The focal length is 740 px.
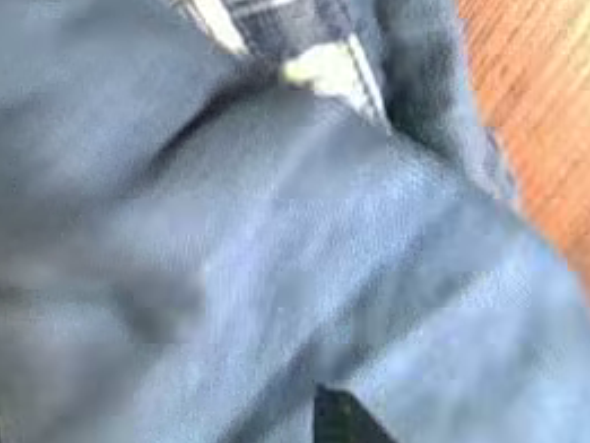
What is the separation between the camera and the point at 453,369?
126 millimetres

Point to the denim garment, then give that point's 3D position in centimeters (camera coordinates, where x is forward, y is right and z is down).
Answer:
(157,172), at (11.4, -2.2, -0.8)

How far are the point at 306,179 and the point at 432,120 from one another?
0.022 m

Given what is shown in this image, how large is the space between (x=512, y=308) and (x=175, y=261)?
5.2 centimetres

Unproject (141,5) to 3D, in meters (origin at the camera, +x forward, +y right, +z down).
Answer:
(0.113, -0.024, -0.034)

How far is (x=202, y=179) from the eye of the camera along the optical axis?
113 millimetres

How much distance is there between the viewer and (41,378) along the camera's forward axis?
0.128m

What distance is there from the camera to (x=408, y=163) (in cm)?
11.6

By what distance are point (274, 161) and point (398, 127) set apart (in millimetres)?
22

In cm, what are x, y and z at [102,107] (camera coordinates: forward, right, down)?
(11.2, -3.0, -1.8)

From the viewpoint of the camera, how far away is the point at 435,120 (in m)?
0.121

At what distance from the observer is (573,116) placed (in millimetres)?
139

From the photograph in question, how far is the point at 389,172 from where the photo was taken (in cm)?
11.6

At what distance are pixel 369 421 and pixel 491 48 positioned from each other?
7.2 cm

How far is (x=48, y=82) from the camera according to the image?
112mm
